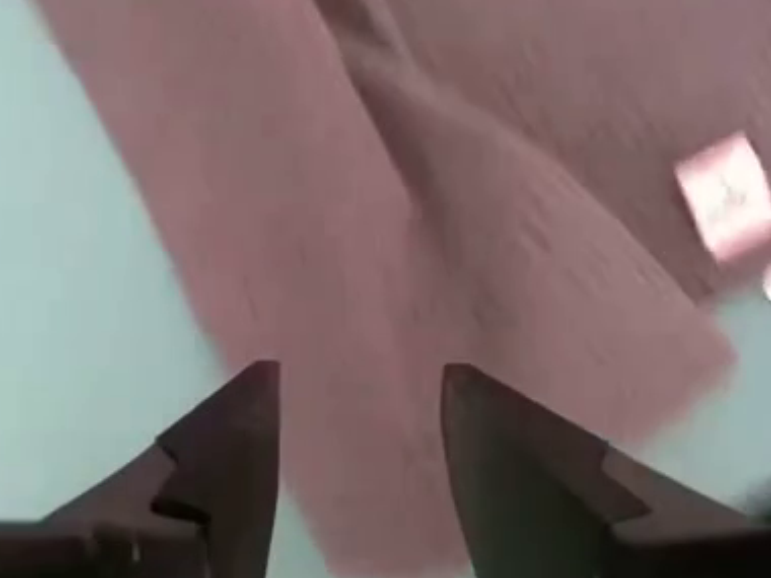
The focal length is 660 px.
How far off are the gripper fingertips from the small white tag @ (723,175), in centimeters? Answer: 19.7
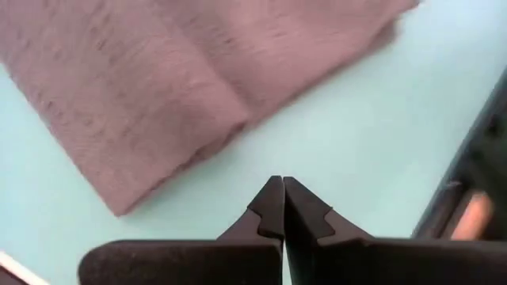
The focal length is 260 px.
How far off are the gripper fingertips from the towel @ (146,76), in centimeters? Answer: 10.2
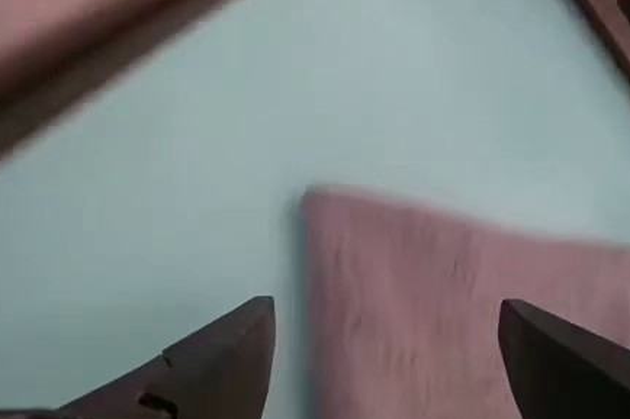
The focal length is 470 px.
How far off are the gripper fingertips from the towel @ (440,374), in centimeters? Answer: 7.1
